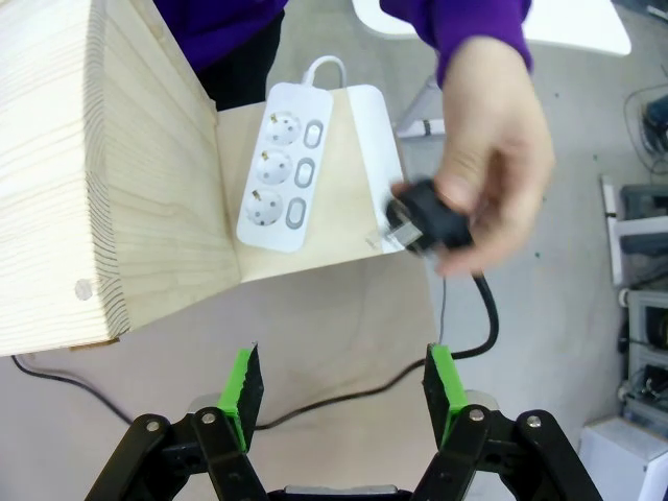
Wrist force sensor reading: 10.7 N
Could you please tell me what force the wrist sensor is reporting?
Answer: The wrist force sensor is reporting 10.7 N.
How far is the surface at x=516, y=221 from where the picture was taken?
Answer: About 8.2 in
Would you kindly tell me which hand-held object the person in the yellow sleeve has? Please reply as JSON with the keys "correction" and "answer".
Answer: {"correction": "The sleeve is purple, not yellow.", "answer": "a black plug on a black cable"}
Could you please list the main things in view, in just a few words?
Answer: Power strip, plug, cable, hand, wooden structure, gripper fingers
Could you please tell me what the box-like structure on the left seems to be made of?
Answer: Light-coloured wood
